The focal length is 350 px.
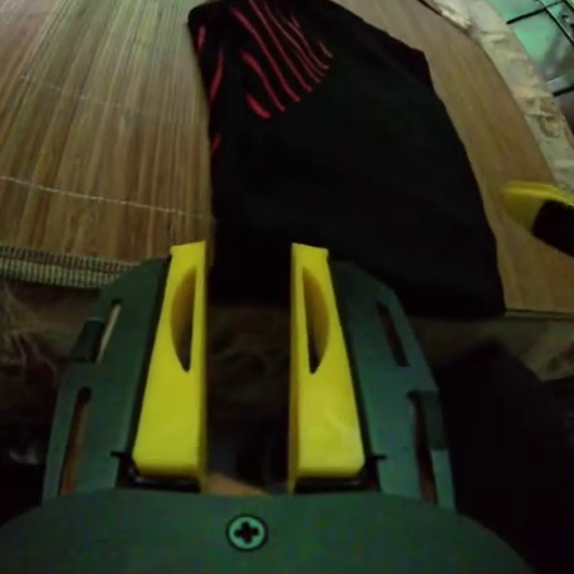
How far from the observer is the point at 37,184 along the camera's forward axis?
6.32 inches

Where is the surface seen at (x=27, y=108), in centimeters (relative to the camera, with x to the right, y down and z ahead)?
(-16.1, -11.0, 16.5)

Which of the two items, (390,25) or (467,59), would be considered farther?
(467,59)

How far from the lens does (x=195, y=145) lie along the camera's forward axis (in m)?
0.227

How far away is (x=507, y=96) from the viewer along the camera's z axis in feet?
2.708

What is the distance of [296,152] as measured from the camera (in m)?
0.243

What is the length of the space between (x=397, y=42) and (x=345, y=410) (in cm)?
52.4

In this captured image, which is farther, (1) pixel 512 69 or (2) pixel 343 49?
(1) pixel 512 69

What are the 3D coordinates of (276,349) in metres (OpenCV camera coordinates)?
(-0.007, 0.041, 0.234)

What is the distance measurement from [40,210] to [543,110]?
1.269 m

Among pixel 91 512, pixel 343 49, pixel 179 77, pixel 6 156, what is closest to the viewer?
pixel 91 512

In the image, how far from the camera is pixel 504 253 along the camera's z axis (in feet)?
1.400

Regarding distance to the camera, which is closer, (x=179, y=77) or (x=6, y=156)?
(x=6, y=156)

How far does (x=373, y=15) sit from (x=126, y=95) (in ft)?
1.701

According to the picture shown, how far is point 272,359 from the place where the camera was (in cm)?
23.9

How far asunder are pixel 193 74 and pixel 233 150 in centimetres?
9.4

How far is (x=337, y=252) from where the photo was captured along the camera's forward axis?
0.234 metres

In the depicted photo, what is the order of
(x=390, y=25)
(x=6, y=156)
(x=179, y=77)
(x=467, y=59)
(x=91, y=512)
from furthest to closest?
1. (x=467, y=59)
2. (x=390, y=25)
3. (x=179, y=77)
4. (x=6, y=156)
5. (x=91, y=512)

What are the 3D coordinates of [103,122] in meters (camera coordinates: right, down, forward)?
(-0.118, -0.106, 0.194)

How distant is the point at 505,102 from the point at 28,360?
1.087 meters

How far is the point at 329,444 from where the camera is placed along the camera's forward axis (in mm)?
69

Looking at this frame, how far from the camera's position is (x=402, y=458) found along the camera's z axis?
2.65 inches

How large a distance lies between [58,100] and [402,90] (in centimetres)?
35.8
